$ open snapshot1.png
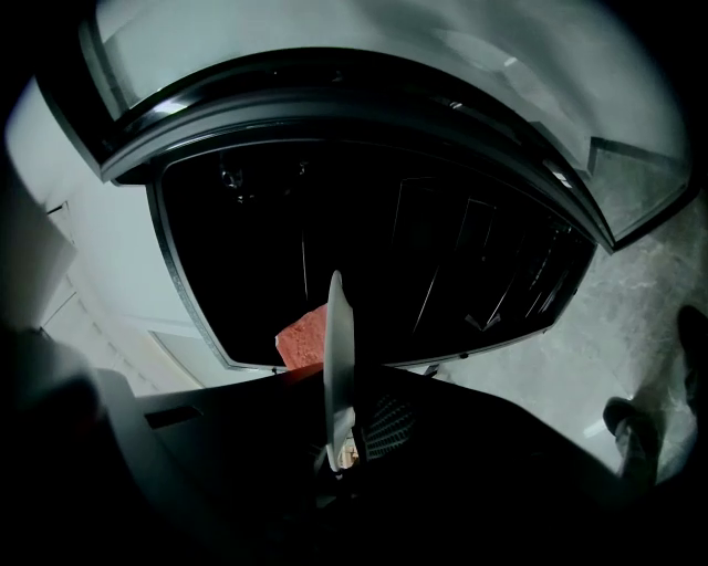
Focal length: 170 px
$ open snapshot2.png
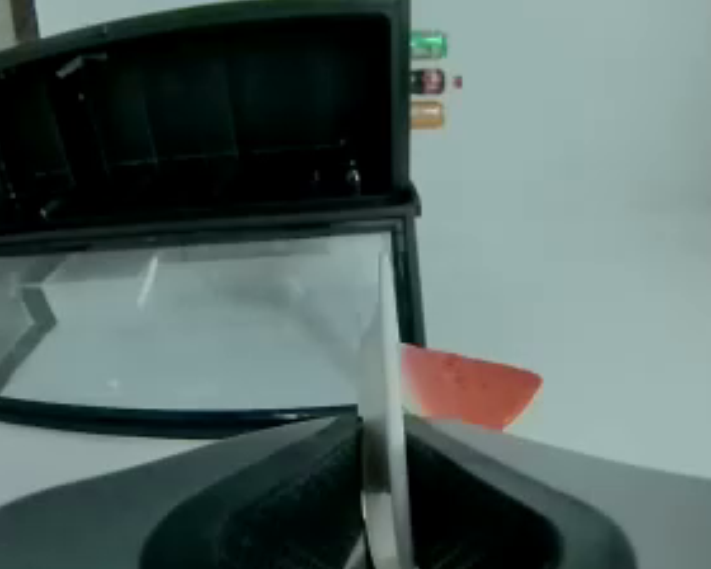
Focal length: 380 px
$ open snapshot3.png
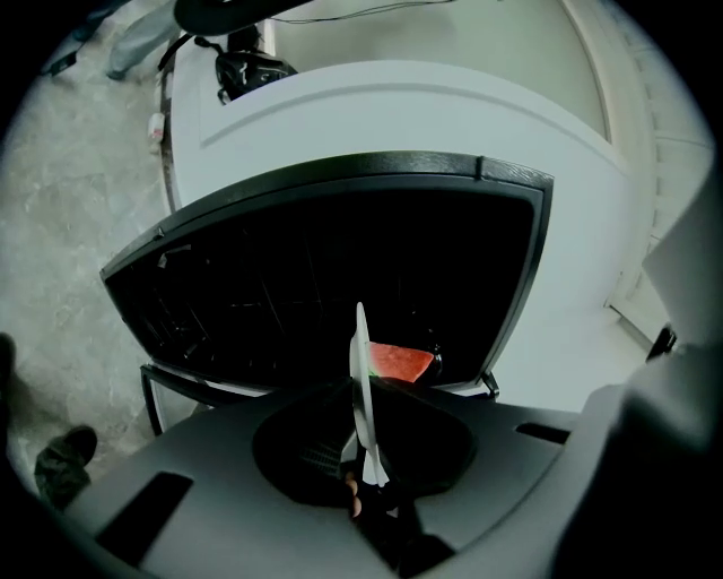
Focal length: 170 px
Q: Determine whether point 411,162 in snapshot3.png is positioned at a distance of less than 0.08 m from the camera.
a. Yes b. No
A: b
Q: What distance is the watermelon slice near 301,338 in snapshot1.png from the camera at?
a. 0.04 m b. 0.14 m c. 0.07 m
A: b
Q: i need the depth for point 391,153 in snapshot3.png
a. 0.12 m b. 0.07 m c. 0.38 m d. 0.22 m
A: a
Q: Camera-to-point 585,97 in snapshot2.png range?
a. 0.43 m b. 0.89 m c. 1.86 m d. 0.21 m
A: b
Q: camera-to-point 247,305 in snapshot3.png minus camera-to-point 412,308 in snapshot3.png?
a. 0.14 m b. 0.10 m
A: a
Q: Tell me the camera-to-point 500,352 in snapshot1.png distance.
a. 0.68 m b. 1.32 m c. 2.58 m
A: a
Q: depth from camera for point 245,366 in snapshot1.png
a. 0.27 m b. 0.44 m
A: a
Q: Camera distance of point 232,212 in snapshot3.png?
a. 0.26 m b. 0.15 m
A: b
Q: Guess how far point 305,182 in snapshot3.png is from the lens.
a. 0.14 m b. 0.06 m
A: a
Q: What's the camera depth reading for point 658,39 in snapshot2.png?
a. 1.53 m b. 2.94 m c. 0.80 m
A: c
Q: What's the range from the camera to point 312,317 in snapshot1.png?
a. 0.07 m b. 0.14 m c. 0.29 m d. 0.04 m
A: b
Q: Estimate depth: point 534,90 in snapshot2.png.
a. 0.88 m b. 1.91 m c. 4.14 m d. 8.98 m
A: a
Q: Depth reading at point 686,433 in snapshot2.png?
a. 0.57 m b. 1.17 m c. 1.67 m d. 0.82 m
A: a
